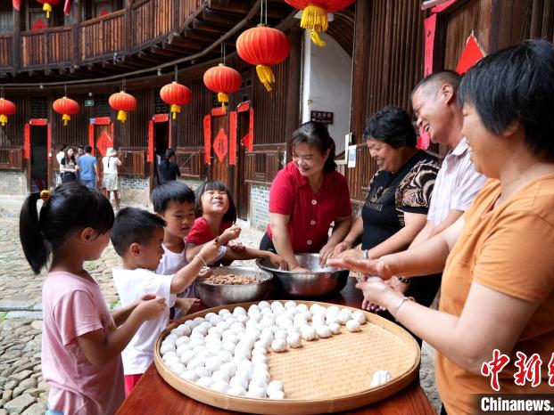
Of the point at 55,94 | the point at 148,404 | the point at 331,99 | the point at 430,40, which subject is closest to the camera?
the point at 148,404

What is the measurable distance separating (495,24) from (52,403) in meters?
3.26

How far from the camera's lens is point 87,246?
5.20 ft

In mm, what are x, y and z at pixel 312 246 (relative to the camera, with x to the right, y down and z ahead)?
(231, 251, 2700)

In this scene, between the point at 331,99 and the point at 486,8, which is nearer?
the point at 486,8

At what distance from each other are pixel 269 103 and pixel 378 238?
6.75 meters

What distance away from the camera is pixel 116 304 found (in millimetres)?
4611

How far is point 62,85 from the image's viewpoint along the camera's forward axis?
1482 centimetres

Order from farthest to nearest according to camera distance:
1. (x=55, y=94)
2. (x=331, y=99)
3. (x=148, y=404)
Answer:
1. (x=55, y=94)
2. (x=331, y=99)
3. (x=148, y=404)

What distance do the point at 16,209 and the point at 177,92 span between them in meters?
6.60

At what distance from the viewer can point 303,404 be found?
42.0 inches

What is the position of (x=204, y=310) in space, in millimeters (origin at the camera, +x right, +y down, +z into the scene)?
(-305, 436, 1770)

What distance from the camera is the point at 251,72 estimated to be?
9.46 metres

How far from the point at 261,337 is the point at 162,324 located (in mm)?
546

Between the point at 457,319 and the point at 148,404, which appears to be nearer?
the point at 457,319

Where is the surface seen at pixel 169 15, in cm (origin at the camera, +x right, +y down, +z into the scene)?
(-261, -464, 1012)

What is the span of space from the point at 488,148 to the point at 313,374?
85 cm

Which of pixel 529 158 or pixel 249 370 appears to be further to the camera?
pixel 249 370

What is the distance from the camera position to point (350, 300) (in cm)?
203

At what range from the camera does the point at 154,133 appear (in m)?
13.9

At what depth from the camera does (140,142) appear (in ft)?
46.0

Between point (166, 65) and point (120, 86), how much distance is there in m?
3.47

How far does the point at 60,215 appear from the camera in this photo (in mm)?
1528
